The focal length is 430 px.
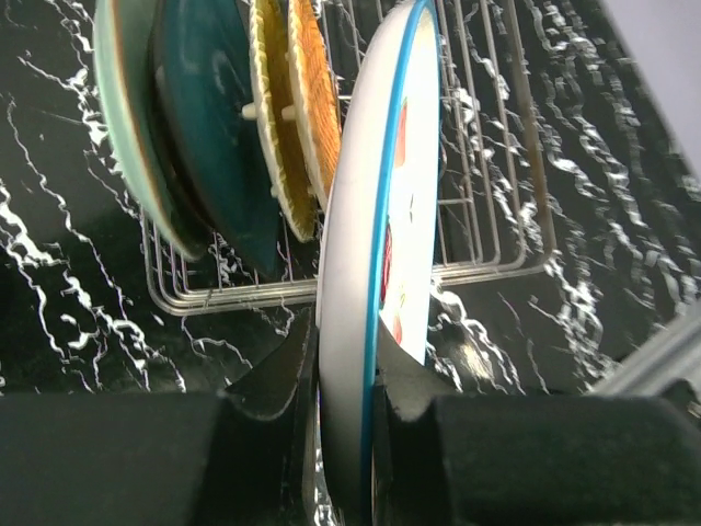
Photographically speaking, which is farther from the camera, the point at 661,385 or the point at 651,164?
the point at 651,164

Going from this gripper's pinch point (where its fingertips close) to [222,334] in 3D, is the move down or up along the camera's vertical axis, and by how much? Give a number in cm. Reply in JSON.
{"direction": "down", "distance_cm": 4.1}

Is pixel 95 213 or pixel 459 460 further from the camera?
pixel 95 213

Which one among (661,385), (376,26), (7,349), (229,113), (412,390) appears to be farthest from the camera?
(661,385)

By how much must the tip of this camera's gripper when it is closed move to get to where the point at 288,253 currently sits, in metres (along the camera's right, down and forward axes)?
(-0.058, -0.032, 0.253)

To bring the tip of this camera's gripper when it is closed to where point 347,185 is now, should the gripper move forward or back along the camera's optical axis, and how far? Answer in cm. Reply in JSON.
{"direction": "back", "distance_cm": 5.1}

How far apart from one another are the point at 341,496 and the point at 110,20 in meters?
0.212

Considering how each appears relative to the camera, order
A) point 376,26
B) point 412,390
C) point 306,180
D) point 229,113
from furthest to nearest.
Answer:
point 376,26
point 306,180
point 229,113
point 412,390

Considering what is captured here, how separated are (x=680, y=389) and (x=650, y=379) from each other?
45 millimetres

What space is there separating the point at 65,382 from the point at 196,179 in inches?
9.39

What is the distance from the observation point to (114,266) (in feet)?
1.190

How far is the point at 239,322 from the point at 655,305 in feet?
1.590

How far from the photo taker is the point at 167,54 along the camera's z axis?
7.81 inches

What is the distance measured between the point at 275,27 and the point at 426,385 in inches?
9.61

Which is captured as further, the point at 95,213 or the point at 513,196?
the point at 513,196

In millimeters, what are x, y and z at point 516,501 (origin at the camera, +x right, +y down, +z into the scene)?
(12, 17, 31)

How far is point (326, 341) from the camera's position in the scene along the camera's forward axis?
9.7 cm

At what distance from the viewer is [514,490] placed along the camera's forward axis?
0.031 m

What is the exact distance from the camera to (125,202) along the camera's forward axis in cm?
37.1

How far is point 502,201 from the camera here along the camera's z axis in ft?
1.545

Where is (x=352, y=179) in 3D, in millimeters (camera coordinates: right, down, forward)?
(0, -20, 98)

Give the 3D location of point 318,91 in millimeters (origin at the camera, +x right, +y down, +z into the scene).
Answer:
(-22, -112, 270)

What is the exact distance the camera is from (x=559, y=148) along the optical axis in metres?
0.500

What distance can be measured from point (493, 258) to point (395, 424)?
42.0 cm

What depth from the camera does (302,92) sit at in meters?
0.238

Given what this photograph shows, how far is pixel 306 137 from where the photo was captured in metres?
0.245

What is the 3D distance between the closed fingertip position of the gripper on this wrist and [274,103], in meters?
0.147
